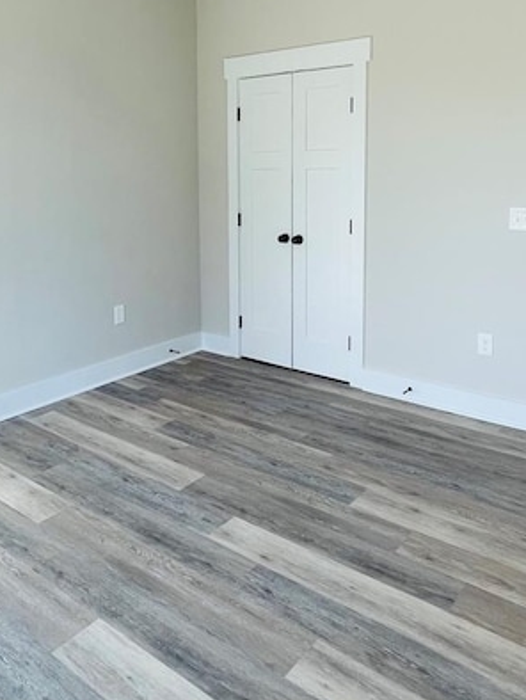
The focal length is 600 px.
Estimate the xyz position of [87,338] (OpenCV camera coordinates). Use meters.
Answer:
(-1.18, -0.12, 4.05)

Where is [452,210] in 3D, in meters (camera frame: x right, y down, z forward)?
(1.11, -0.85, 3.47)

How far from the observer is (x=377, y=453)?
329 cm

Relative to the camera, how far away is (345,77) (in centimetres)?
363

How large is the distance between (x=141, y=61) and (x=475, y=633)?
367 centimetres

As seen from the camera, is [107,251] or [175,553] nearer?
[175,553]

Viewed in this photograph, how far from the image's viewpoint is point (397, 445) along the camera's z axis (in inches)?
133

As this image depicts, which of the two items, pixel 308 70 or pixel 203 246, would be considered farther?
pixel 203 246

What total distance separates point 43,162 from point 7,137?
0.88ft

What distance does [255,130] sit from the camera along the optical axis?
4140 millimetres

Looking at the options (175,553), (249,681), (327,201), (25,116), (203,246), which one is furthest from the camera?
(203,246)

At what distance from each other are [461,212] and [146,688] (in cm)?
275

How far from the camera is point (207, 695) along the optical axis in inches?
75.7

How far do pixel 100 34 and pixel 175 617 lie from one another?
10.8ft

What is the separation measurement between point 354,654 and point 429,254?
2286 millimetres

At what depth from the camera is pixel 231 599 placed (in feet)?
7.47

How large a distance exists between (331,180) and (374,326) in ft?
3.29

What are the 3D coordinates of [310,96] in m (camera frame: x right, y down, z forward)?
(0.32, -1.74, 3.81)

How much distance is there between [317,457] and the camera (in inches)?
128

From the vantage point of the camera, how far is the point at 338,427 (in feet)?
11.8

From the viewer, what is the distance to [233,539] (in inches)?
102

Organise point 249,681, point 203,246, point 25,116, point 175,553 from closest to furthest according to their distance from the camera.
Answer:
point 249,681, point 175,553, point 25,116, point 203,246

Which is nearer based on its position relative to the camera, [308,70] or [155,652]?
[155,652]
